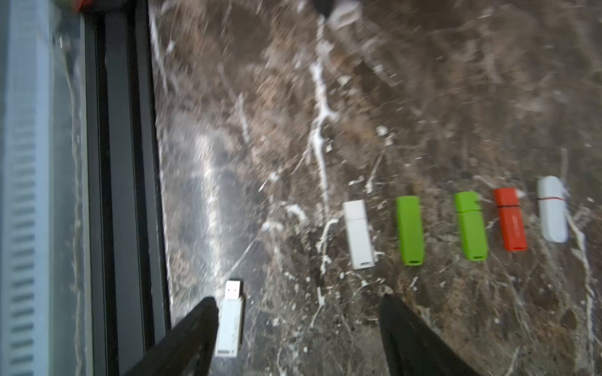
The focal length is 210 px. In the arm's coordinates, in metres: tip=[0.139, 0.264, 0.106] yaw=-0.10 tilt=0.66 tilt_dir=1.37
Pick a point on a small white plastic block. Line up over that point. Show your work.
Small white plastic block: pixel (550, 188)
Spot straight below the gripper: (294, 268)
Gap right in the image ≈ 0.249 m
Gap up in the image ≈ 0.070 m
Image right, in the arm's axes = (cos(yaw), sin(yaw)) = (cos(-0.10), sin(-0.10)) = (0.995, -0.100)
Image up, in the arm's axes = (-sin(yaw), cos(yaw)) = (0.100, 0.995)
Move = gap right * image right + gap up * image up = 0.249 * (0.995, -0.100) + 0.070 * (0.100, 0.995) = (0.255, 0.045) m
Target = tip + move = (0.139, 0.264) + (0.255, 0.045) = (0.394, 0.309) m
Length of the move = sqrt(0.255^2 + 0.045^2) = 0.259 m
Lined up before moving (within 0.02 m)? 0.259 >= 0.02, so no
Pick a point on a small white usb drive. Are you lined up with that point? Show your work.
Small white usb drive: pixel (230, 311)
Spot straight below the gripper: (294, 268)
Gap right in the image ≈ -0.053 m
Gap up in the image ≈ -0.030 m
Image right, in the arm's axes = (cos(yaw), sin(yaw)) = (cos(-0.10), sin(-0.10)) = (0.995, -0.100)
Image up, in the arm's axes = (-sin(yaw), cos(yaw)) = (0.100, 0.995)
Move = gap right * image right + gap up * image up = -0.053 * (0.995, -0.100) + (-0.030) * (0.100, 0.995) = (-0.056, -0.025) m
Target = tip + move = (0.139, 0.264) + (-0.056, -0.025) = (0.083, 0.239) m
Length of the move = sqrt((-0.056)^2 + (-0.025)^2) = 0.061 m
Lined up (within 0.02 m)? 0.061 >= 0.02, so no
